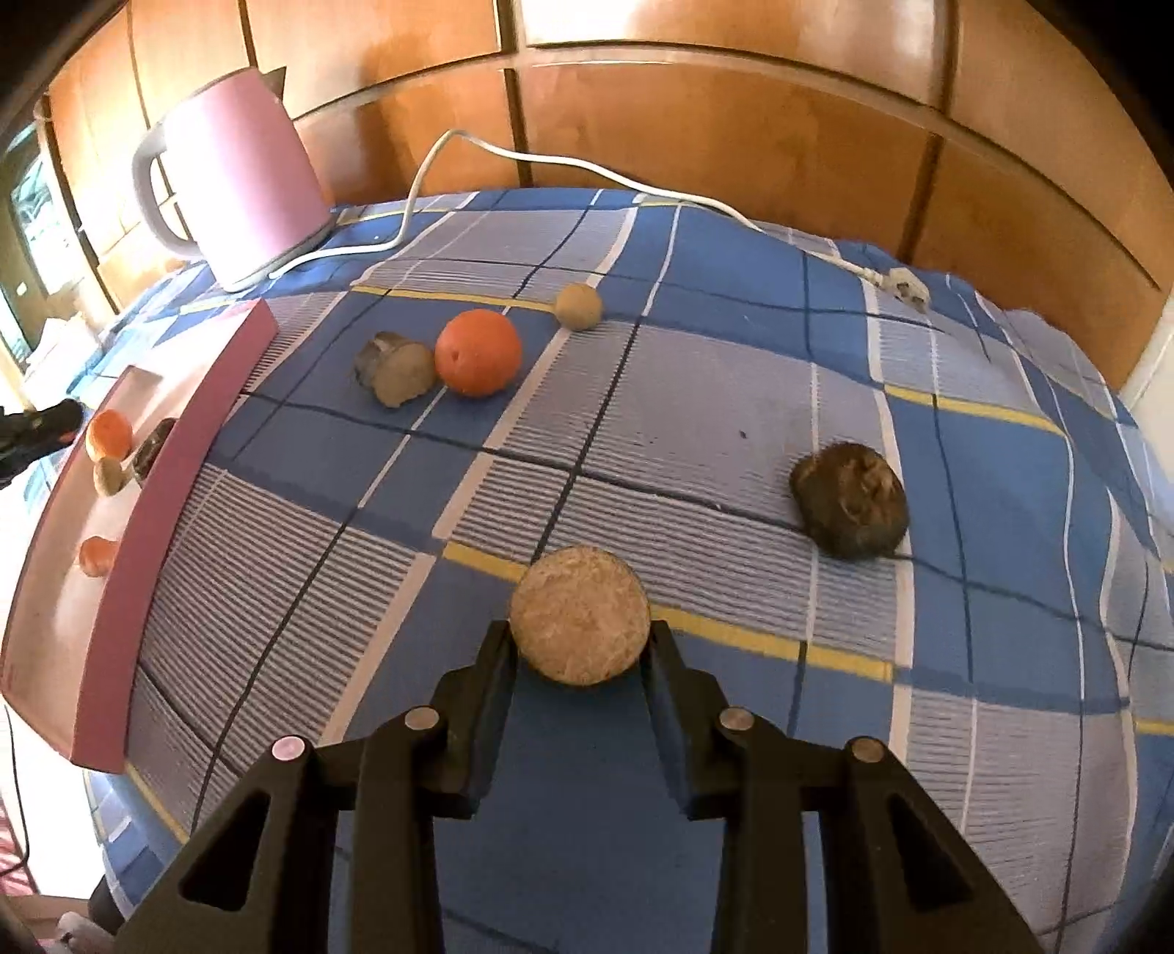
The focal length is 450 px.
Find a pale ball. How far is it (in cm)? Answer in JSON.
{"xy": [580, 617], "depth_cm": 11.6}
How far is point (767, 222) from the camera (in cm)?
31.6
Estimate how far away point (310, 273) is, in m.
0.302
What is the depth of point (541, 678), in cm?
12.8
